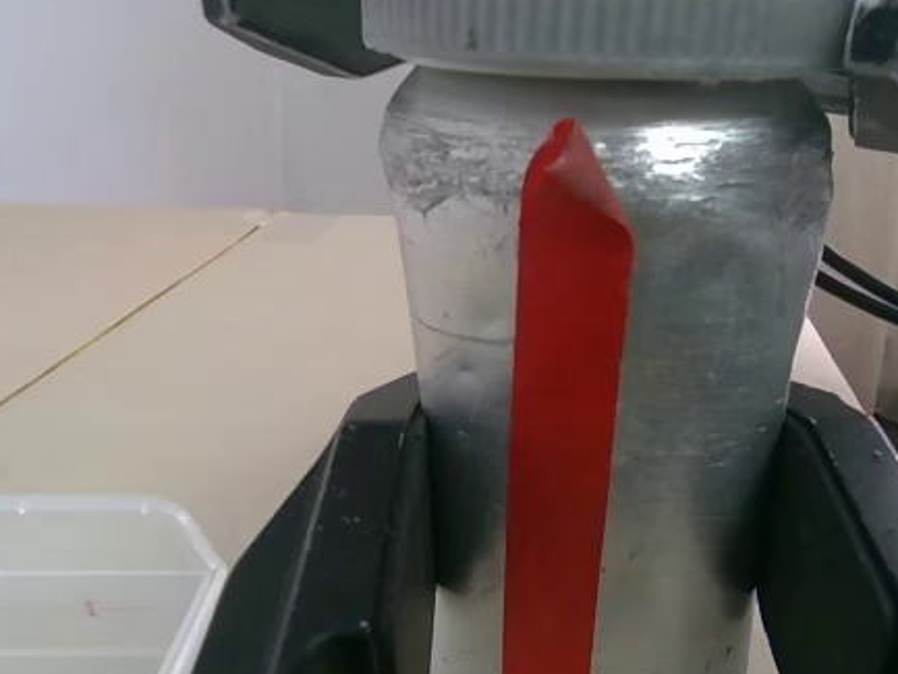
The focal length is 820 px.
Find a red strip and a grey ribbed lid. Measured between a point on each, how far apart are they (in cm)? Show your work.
Red strip: pixel (577, 247), depth ≈ 6.4 cm
Grey ribbed lid: pixel (573, 9), depth ≈ 6.0 cm
Difference across the image ≈ 1.7 cm
Depth difference = 6.4 - 6.0 = 0.4 cm
Distance = sqrt(difference across the image^2 + depth difference^2) = sqrt(1.7^2 + 0.4^2) = 1.7 cm
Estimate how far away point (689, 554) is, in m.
0.079
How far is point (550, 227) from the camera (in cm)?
6.4
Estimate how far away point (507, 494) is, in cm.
7.7
